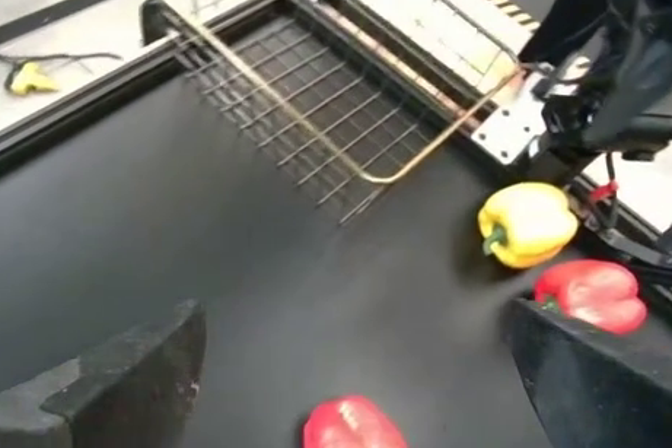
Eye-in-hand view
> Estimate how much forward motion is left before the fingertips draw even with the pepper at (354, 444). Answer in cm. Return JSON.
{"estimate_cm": 15.0}
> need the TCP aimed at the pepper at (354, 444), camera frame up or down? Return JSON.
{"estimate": "down"}
